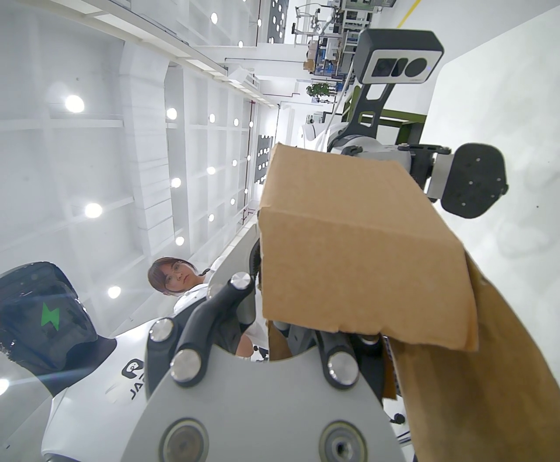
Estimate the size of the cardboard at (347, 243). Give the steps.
Physical span ≈ 6.9 cm
Endpoints: (260, 231), (465, 261)
Span in the image = sqrt((465 - 260)^2 + (261 - 231)^2) = 207 px
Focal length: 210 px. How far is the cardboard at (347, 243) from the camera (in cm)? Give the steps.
Distance = focal length * physical span / span in the image = 210 * 6.9 / 207 = 7.0 cm
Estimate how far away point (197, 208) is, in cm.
552.9
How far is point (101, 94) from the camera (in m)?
3.33
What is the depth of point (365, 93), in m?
0.22
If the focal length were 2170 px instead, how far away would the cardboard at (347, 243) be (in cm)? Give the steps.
Distance = focal length * physical span / span in the image = 2170 * 6.9 / 207 = 72.3 cm
